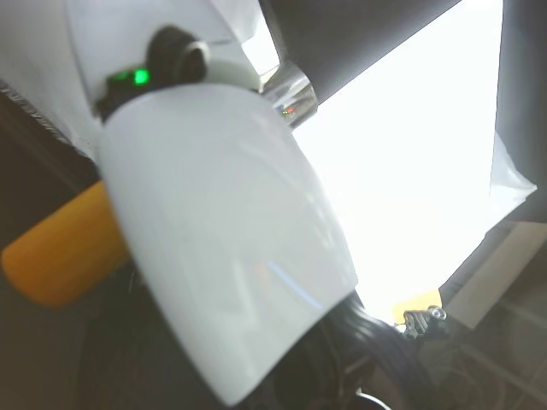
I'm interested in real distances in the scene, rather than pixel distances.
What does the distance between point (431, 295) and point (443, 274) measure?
0.389 m

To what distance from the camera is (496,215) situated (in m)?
0.682

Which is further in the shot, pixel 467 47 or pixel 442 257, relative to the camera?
pixel 442 257

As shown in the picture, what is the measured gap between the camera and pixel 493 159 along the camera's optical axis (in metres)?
0.594

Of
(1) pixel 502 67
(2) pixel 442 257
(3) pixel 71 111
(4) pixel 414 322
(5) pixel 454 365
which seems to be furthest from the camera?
(5) pixel 454 365

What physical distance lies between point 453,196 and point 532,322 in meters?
1.973

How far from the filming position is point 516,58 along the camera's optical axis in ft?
1.518

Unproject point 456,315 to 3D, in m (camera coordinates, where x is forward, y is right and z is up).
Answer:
(1.818, 1.130, -0.564)

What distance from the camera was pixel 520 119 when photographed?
54.7 cm

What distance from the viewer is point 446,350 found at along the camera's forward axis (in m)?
1.922

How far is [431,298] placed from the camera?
13.66 inches

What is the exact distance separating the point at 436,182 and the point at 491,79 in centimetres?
19.2

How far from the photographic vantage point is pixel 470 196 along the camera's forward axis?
601mm

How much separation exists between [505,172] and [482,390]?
6.072 feet

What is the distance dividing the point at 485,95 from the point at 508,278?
185.4 cm

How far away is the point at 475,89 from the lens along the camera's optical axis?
0.463 m

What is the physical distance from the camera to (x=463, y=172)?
1.803 ft

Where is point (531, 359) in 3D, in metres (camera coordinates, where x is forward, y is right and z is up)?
(1.767, 1.592, -0.836)

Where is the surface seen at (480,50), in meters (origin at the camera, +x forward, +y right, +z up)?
(0.429, 0.308, 0.281)

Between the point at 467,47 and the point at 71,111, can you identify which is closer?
the point at 71,111

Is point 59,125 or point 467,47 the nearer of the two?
point 59,125

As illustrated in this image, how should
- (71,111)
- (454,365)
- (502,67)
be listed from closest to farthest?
(71,111) → (502,67) → (454,365)

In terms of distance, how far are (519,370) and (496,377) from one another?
0.142 meters
